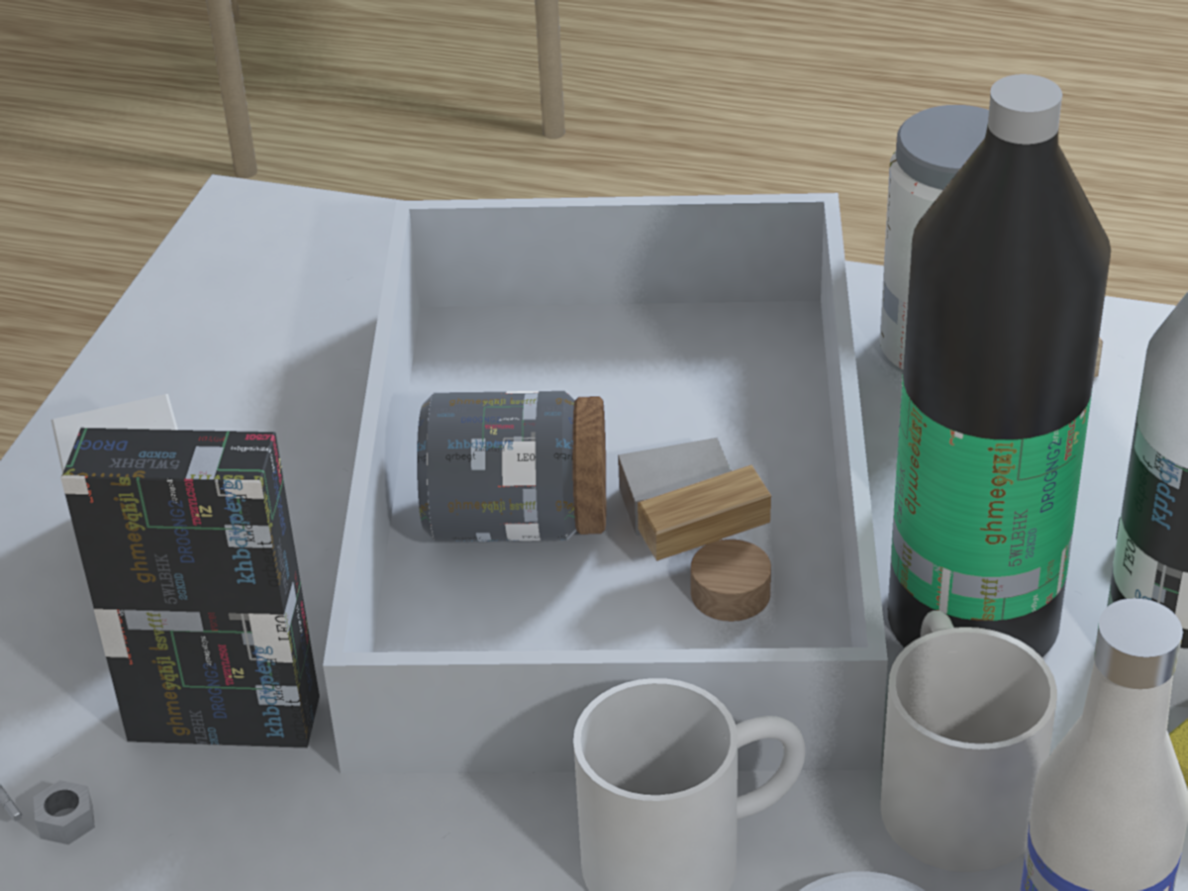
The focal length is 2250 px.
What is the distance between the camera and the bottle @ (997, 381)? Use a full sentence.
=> From the lens, the bottle @ (997, 381) is about 1.00 m away.
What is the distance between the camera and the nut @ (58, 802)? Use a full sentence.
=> From the lens, the nut @ (58, 802) is about 1.08 m away.
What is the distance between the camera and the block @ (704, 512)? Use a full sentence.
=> From the lens, the block @ (704, 512) is about 1.16 m away.
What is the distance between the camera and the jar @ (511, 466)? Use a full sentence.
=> From the lens, the jar @ (511, 466) is about 1.16 m away.
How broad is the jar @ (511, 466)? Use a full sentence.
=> The breadth of the jar @ (511, 466) is about 0.10 m.
